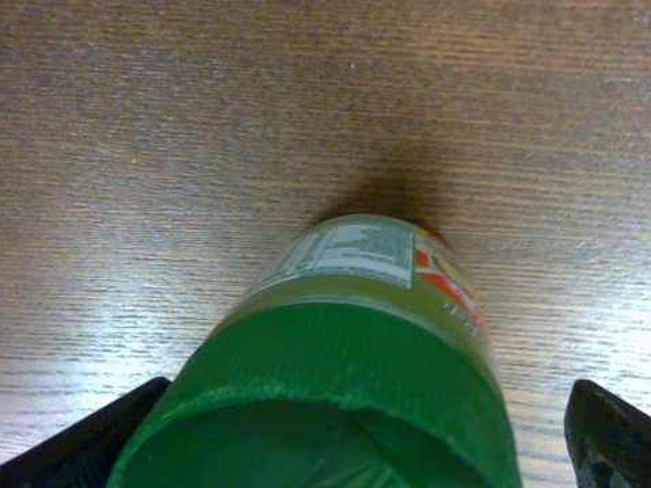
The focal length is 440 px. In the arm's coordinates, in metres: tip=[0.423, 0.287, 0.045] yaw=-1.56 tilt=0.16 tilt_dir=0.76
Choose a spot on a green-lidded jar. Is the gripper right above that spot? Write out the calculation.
Green-lidded jar: pixel (332, 392)
Going straight down, the gripper lands at: (385, 298)
Gap right in the image ≈ -0.001 m
Gap up in the image ≈ 0.024 m (measured in the arm's xy plane; from this camera angle, the point appears below the landing spot)
Image right, in the arm's axes = (cos(yaw), sin(yaw)) = (cos(-1.56), sin(-1.56)) = (0.011, -1.000)
Image up, in the arm's axes = (-sin(yaw), cos(yaw)) = (1.000, 0.011)
Move = gap right × image right + gap up × image up = -0.001 × (0.011, -1.000) + 0.024 × (1.000, 0.011) = (0.024, 0.001) m
Target = tip + move = (0.423, 0.287) + (0.024, 0.001) = (0.447, 0.288) m
Length of the move = √(0.024² + 0.001²) = 0.024 m
Lined up (within 0.02 m)? 0.024 ≥ 0.02, so no
